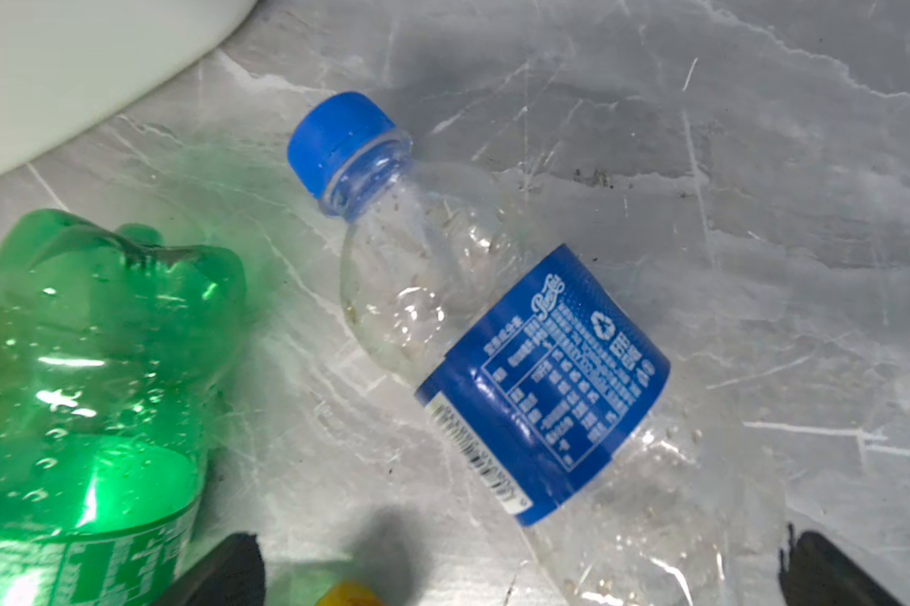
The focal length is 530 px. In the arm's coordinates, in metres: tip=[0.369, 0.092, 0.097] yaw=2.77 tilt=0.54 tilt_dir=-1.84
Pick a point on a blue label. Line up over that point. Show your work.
Blue label: pixel (537, 371)
Spot straight below the gripper: (525, 497)
Gap right in the image ≈ 0.003 m
Gap up in the image ≈ 0.027 m
Image right, in the arm's axes = (cos(yaw), sin(yaw)) = (cos(2.77), sin(2.77)) = (-0.932, 0.363)
Image up, in the arm's axes = (-sin(yaw), cos(yaw)) = (-0.363, -0.932)
Move = gap right · image right + gap up · image up = 0.003 · (-0.932, 0.363) + 0.027 · (-0.363, -0.932) = (-0.013, -0.024) m
Target = tip + move = (0.369, 0.092) + (-0.013, -0.024) = (0.356, 0.068) m
Length of the move = √((-0.013)² + (-0.024)²) = 0.027 m
Already lined up (within 0.02 m)? 0.027 ≥ 0.02, so no
